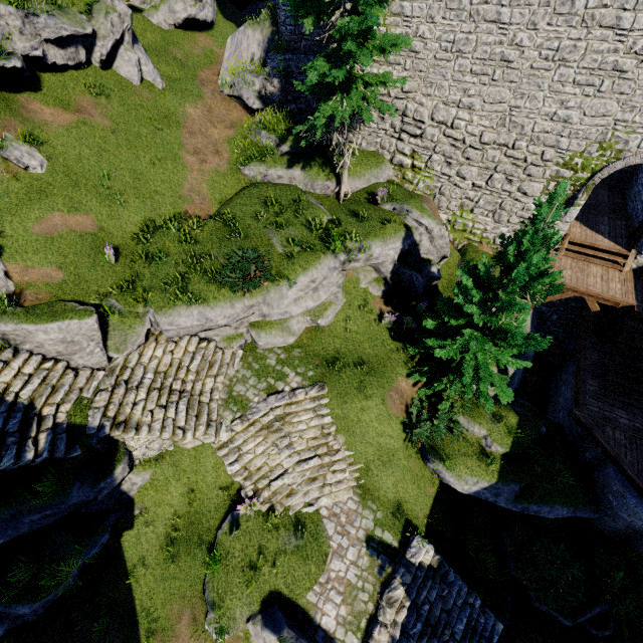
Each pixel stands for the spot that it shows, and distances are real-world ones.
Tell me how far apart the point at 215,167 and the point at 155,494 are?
45.4 feet

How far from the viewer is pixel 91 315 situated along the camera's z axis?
9828mm

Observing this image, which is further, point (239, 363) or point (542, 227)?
point (239, 363)

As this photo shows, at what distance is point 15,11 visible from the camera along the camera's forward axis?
36.3 feet

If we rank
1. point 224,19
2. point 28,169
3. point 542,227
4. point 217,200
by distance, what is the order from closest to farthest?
point 542,227, point 28,169, point 217,200, point 224,19

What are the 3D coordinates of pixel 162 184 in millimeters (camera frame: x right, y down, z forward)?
(-6830, -5882, 13789)

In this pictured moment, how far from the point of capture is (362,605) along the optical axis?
31.3ft

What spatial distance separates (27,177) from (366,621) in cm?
1812

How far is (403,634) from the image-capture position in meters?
9.33

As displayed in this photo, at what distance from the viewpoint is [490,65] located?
1206 centimetres

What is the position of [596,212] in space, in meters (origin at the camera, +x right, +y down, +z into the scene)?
(13.57, -5.38, 15.88)

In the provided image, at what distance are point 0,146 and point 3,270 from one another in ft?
14.9

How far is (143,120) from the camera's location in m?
14.3

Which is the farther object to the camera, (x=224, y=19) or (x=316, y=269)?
(x=224, y=19)

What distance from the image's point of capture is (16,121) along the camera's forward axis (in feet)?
37.3

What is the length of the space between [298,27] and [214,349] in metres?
14.6

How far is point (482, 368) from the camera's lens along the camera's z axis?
34.2 ft

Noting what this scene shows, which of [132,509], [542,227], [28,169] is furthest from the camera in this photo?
[28,169]

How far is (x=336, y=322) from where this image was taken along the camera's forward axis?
43.2ft

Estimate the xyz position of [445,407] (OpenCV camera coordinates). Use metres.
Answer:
(4.59, 3.18, 11.90)

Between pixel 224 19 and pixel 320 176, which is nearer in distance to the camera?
pixel 320 176

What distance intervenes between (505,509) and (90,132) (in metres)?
22.4

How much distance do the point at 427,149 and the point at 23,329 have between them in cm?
1651
